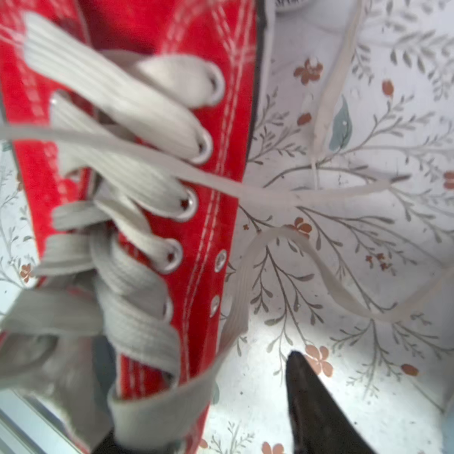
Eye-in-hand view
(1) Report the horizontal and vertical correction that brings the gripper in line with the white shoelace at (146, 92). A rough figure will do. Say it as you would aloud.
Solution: two centimetres to the left, then nine centimetres up
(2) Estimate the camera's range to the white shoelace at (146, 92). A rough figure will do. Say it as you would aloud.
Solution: six centimetres
